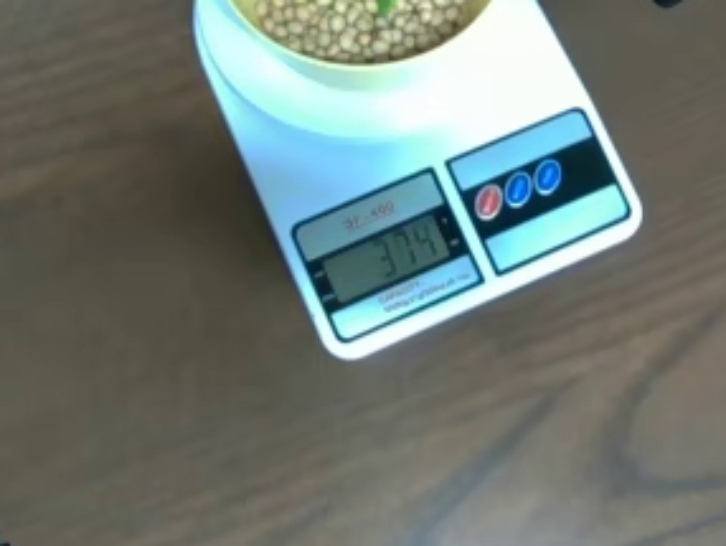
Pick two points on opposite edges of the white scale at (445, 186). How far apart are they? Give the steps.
Real size ≈ 15.1 cm
Opposite edges: (250, 171), (557, 38)
Size in pixels = √((557 - 250)² + (171 - 38)²) = 335 px
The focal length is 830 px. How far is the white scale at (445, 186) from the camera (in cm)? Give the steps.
Distance from the camera = focal length × real size / size in pixels = 830 × 15.1 / 335 = 37.4 cm
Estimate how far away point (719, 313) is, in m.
0.37
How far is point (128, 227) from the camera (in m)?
0.37
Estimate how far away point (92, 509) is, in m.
0.34
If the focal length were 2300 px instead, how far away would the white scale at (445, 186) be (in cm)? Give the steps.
Distance from the camera = focal length × real size / size in pixels = 2300 × 15.1 / 335 = 103.7 cm
